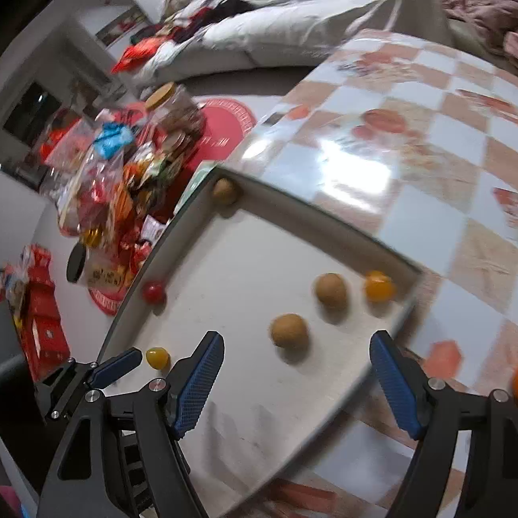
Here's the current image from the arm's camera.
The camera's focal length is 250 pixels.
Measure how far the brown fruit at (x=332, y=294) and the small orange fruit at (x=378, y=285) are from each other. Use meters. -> About 0.032 m.
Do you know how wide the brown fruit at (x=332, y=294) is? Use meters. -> About 0.022 m.
